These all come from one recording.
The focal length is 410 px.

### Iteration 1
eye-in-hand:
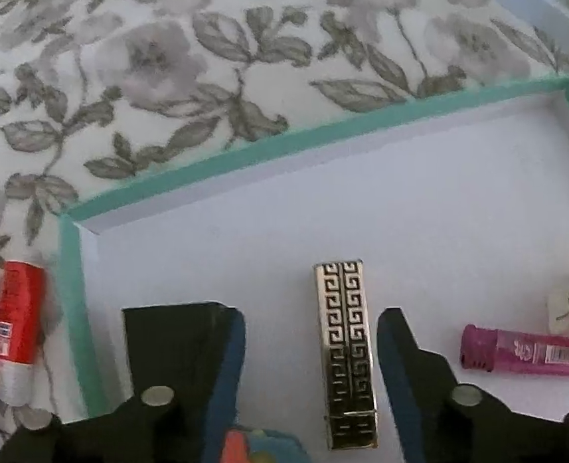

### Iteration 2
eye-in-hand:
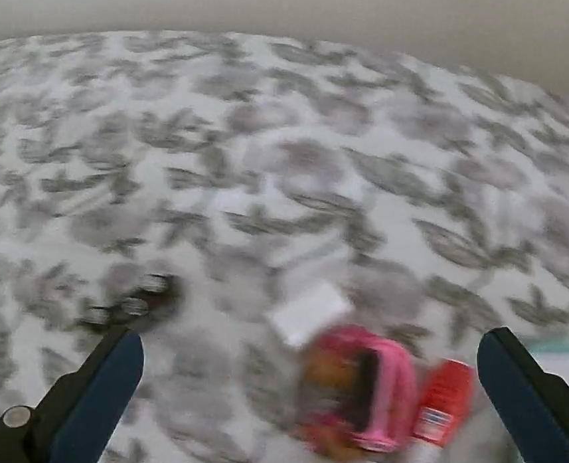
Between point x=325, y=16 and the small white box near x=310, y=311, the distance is 37 cm.
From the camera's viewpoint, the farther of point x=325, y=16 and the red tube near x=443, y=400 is point x=325, y=16.
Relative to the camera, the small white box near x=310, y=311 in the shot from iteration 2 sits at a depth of 22 cm.
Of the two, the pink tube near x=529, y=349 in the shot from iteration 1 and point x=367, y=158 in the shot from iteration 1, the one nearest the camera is the pink tube near x=529, y=349 in the shot from iteration 1.
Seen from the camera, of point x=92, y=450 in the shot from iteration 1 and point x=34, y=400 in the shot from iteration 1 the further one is point x=34, y=400 in the shot from iteration 1.
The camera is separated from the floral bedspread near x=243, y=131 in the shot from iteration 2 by 36 cm.
